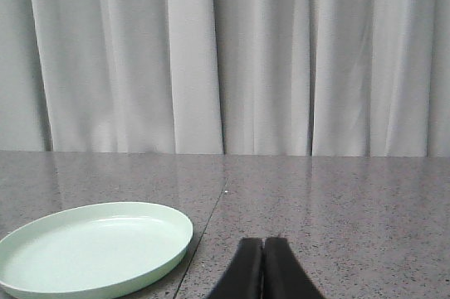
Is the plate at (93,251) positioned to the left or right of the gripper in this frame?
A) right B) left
B) left
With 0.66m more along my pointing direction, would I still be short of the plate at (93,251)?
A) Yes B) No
B) No
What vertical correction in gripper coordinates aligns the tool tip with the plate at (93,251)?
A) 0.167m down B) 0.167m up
A) 0.167m down
